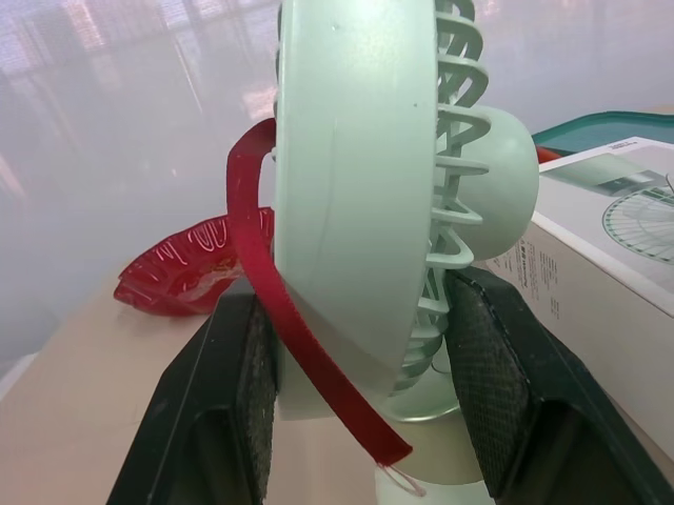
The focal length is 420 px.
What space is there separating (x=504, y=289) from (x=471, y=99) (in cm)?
4.1

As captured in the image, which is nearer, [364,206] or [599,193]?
[364,206]

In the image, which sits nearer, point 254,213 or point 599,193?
point 254,213

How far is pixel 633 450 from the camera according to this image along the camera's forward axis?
56 millimetres

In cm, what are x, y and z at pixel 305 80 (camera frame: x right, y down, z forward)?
(-0.5, -2.8, 6.7)

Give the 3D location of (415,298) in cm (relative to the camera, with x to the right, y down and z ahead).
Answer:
(1.3, 0.8, 7.1)

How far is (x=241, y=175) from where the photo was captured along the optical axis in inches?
3.15

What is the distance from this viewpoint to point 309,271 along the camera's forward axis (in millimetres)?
66

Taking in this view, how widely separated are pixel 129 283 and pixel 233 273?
113 mm

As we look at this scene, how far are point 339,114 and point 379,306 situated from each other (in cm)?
3.2

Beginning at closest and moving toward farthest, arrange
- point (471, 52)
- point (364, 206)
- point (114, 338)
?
point (364, 206) < point (471, 52) < point (114, 338)

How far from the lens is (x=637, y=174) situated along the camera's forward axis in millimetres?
282

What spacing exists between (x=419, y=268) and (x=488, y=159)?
53 mm

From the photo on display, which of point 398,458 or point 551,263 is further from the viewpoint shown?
point 551,263

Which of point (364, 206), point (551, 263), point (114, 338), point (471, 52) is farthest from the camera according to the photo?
point (114, 338)

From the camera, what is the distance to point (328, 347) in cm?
7.3

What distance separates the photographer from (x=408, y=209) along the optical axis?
0.066m

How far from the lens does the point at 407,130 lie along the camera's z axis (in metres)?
0.066

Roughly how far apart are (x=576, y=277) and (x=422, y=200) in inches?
8.46

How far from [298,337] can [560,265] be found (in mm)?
232

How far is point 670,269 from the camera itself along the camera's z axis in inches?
7.68

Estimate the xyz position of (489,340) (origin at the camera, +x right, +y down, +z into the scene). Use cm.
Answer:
(2.7, 1.5, 7.2)

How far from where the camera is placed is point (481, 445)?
75 millimetres
